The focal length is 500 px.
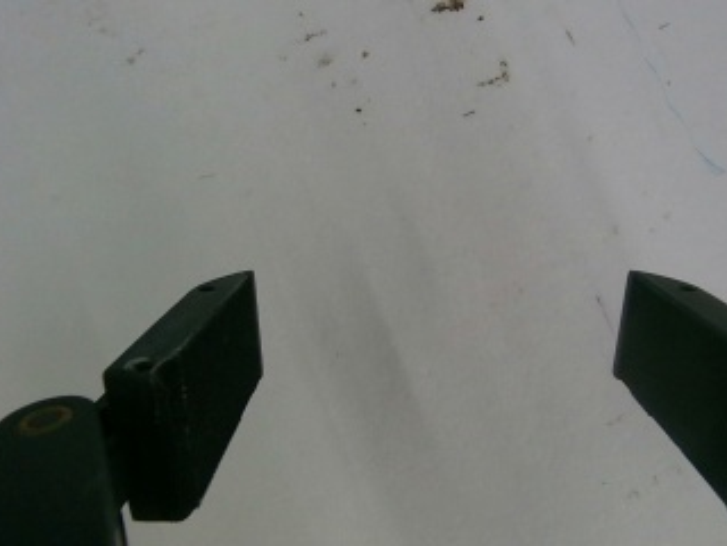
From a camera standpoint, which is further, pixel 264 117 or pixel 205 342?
pixel 264 117

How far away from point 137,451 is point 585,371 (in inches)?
6.22

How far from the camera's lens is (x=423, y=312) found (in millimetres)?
178

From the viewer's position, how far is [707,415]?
0.076 metres

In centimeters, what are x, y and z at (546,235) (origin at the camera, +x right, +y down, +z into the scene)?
(6.9, -1.4, 18.1)

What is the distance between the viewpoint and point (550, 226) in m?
0.181

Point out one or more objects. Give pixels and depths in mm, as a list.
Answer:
- white sheet [423,146]: 182 mm

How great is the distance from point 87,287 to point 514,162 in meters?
0.159

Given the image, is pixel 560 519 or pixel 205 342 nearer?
pixel 205 342

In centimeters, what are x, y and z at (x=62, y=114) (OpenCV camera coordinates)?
(-10.6, -5.6, 17.9)

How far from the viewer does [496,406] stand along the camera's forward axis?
17.6 cm

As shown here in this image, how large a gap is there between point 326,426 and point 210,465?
3.97 inches

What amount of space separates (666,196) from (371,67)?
0.123 metres

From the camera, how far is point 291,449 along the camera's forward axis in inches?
6.82

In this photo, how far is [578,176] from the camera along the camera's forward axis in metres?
0.183

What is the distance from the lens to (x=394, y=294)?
17.8 cm

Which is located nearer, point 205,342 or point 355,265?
point 205,342

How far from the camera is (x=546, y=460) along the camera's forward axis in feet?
0.575
